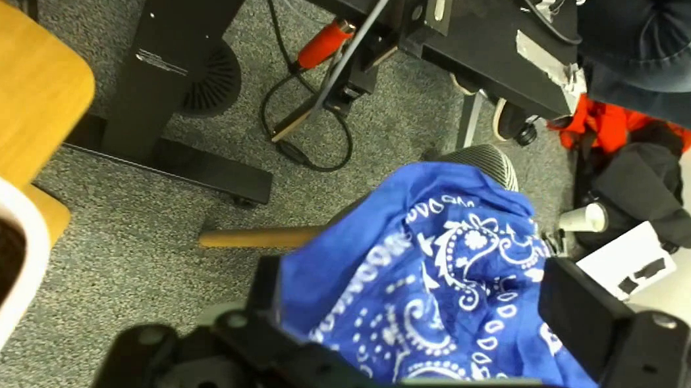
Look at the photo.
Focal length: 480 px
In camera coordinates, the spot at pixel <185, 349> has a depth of 11.0 centimeters.
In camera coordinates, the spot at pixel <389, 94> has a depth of 135.6 centimeters.
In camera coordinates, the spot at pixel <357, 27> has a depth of 33.6 centimeters.
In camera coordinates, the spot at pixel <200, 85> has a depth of 104.9 centimeters.
